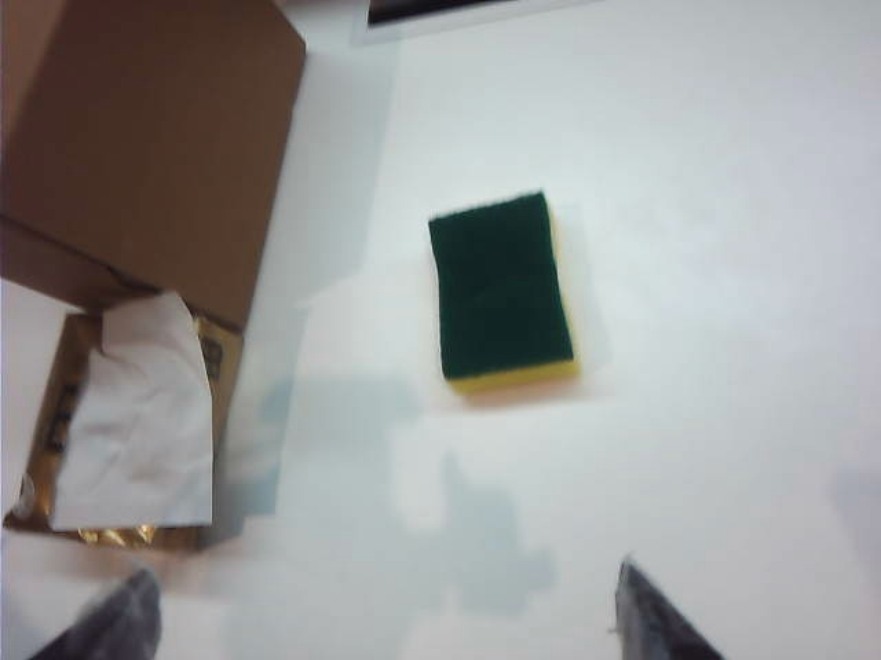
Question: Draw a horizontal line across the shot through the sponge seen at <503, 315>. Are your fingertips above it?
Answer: no

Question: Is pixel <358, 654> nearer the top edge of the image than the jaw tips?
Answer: no

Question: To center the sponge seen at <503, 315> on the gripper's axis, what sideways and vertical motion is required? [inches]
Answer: 1.3 in right, 3.4 in down

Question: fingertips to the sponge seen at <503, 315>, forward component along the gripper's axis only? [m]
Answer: ~0.226 m

